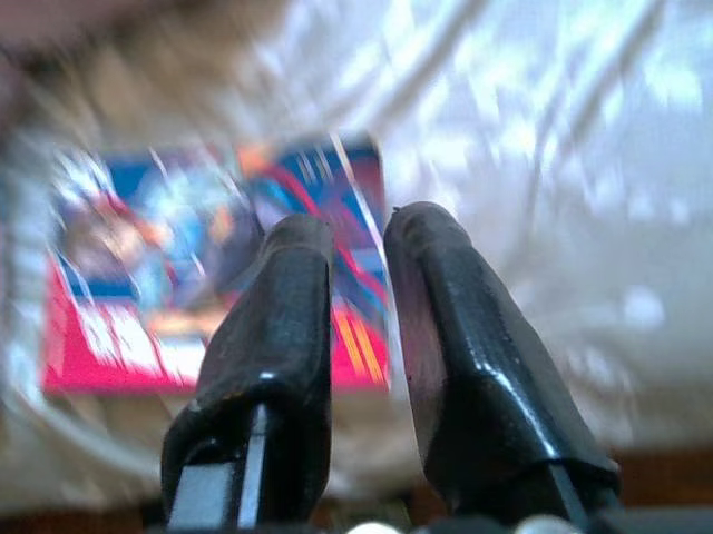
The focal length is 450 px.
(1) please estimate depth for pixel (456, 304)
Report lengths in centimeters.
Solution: 6.2 centimeters
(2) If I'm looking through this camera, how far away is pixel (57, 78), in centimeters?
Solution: 31.4 centimeters
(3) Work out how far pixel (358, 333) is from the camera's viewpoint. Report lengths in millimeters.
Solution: 260 millimeters
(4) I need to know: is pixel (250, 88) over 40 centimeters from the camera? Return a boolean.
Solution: False
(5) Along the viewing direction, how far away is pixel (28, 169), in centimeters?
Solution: 30.1 centimeters
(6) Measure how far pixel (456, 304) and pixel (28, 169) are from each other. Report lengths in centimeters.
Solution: 34.1 centimeters
